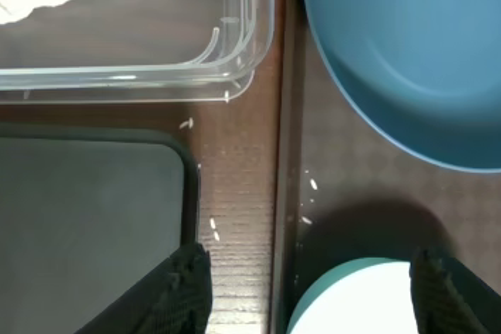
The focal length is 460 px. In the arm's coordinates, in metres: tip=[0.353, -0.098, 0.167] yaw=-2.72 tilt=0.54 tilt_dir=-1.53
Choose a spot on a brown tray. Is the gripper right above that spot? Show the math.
Brown tray: at (392, 204)
Going straight down, the gripper lands at: (240, 176)
Error right in the picture ≈ 0.093 m
Error up in the picture ≈ -0.018 m
Picture right, in the arm's axes = (cos(yaw), sin(yaw)) = (cos(-2.72), sin(-2.72)) = (-0.912, -0.409)
Picture up, in the arm's axes = (-sin(yaw), cos(yaw)) = (0.409, -0.912)
Move = error right · picture right + error up · picture up = 0.093 · (-0.912, -0.409) + (-0.018) · (0.409, -0.912) = (-0.092, -0.022) m
New position = tip + move = (0.353, -0.098) + (-0.092, -0.022) = (0.261, -0.120) m
Length of the move = √((-0.092)² + (-0.022)²) = 0.095 m
Lined up (within 0.02 m)? 0.095 ≥ 0.02, so no
